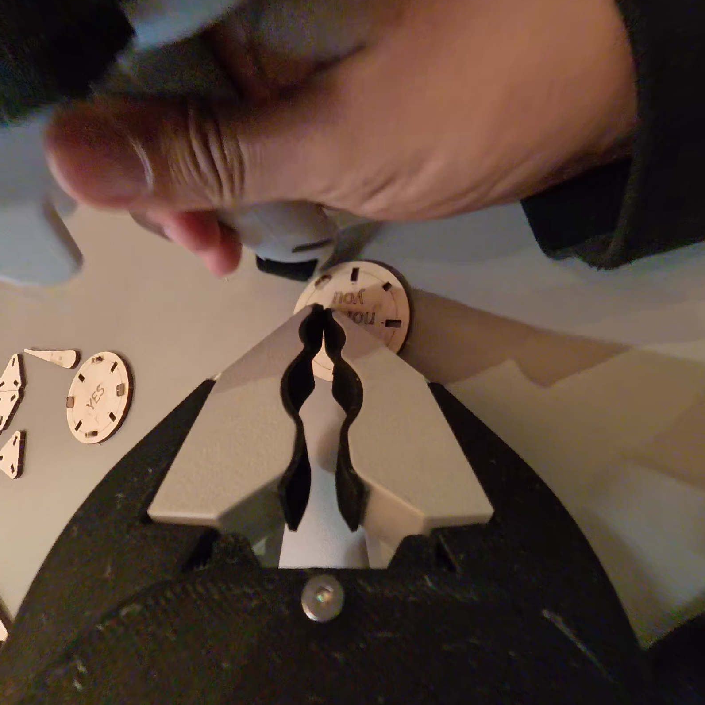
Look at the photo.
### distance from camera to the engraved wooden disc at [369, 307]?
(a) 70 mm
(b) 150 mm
b

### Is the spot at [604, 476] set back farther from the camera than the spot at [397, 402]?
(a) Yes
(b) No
a

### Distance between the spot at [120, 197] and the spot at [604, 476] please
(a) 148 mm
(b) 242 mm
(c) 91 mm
a

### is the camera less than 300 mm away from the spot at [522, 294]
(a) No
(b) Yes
b

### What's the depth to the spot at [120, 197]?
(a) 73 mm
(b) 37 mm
a

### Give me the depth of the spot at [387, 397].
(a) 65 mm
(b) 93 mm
b

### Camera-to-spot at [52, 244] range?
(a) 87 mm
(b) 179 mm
a

